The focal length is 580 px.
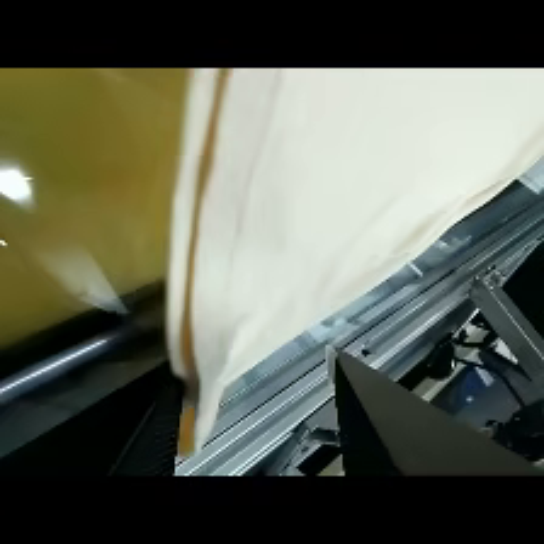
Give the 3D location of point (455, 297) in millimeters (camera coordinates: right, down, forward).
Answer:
(155, 12, 448)

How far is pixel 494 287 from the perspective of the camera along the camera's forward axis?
0.452 metres

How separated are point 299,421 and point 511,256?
251 millimetres

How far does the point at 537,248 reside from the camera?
0.531 m

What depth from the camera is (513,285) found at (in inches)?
23.60

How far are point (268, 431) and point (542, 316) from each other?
0.387m

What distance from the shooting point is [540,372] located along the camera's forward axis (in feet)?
1.377

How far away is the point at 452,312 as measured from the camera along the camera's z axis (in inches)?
18.42

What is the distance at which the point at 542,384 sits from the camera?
42.0cm

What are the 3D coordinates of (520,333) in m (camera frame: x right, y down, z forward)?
(0.197, 0.039, 0.429)

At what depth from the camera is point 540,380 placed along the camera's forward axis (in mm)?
420

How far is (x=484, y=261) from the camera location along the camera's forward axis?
443mm

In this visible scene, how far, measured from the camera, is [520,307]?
602 mm

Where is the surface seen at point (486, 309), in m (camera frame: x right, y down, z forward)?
(0.181, 0.022, 0.453)
